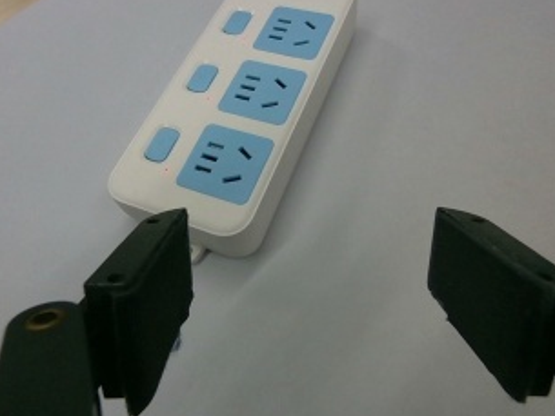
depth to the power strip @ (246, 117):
18.2 centimetres.
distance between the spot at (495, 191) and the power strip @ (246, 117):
12.4 centimetres.
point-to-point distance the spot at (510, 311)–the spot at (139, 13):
29.1 centimetres.
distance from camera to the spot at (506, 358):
7.5 centimetres.
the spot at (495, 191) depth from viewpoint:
18.7 centimetres.
